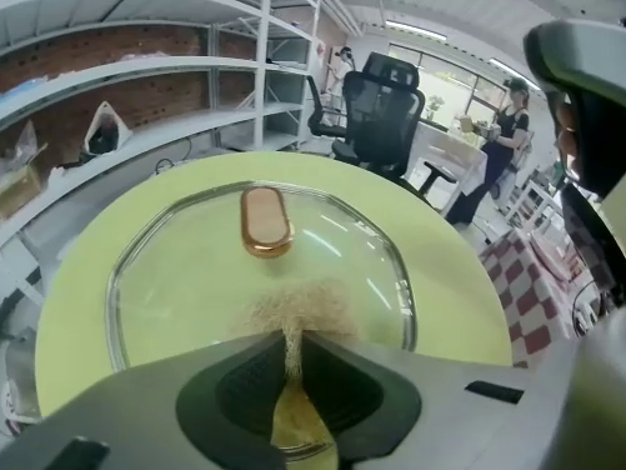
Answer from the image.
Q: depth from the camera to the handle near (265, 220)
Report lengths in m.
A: 0.131
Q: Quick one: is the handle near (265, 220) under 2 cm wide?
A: No.
